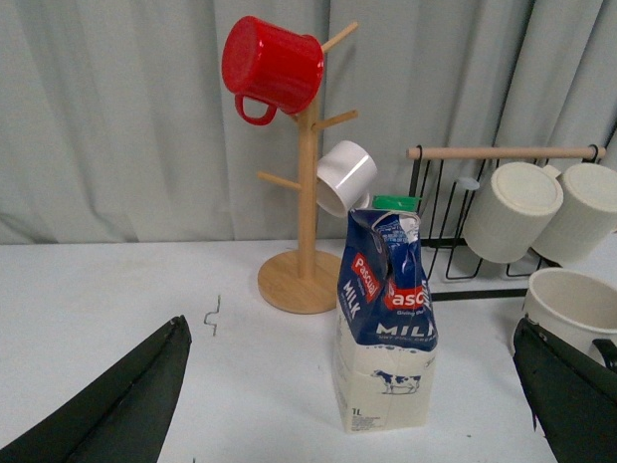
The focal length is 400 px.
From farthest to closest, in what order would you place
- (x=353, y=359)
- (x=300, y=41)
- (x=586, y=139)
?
1. (x=586, y=139)
2. (x=300, y=41)
3. (x=353, y=359)

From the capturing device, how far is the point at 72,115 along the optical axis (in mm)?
479

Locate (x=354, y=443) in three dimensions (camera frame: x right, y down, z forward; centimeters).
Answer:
(4.0, 18.1, 33.5)

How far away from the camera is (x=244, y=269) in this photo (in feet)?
1.805

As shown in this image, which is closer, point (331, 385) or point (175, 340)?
point (175, 340)

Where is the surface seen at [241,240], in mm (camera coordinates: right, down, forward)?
(-103, 14, 608)

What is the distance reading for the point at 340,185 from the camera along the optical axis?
45.0cm

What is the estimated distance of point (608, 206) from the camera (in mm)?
410

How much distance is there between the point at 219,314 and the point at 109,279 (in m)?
0.171

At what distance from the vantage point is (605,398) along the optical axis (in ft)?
0.236

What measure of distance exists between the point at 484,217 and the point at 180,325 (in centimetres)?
42.0

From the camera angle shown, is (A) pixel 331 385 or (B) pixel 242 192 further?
(B) pixel 242 192

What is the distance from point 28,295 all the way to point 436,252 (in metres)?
0.537

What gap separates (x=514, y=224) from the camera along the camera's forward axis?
0.417 meters

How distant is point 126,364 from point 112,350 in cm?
39.5

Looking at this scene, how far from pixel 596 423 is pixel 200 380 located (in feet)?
1.213

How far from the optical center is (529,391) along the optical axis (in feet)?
0.304

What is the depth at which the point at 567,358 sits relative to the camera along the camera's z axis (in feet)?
0.269

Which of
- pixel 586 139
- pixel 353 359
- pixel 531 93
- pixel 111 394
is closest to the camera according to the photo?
pixel 111 394

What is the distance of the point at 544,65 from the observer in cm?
47.6

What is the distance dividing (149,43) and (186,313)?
307 mm

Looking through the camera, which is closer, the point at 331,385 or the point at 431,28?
the point at 331,385

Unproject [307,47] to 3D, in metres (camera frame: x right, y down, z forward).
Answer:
(-0.001, -0.160, 0.346)
